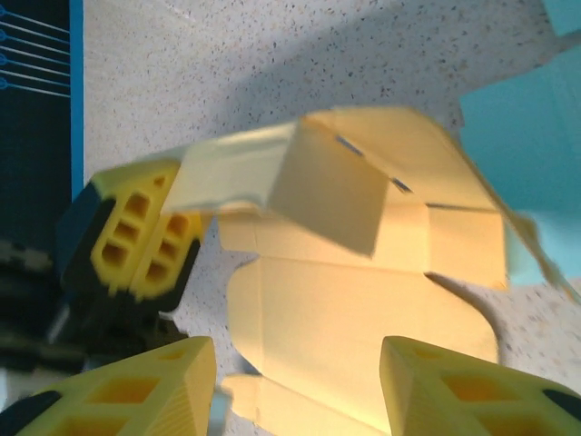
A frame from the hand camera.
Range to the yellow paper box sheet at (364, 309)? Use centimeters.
22.9 cm.
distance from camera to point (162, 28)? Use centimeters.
39.1 cm.
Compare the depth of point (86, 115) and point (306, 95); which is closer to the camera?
Point (306, 95).
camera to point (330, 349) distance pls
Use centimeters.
24.8 cm.
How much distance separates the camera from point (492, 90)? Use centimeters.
16.9 cm.
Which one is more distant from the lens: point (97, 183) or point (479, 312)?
Point (479, 312).
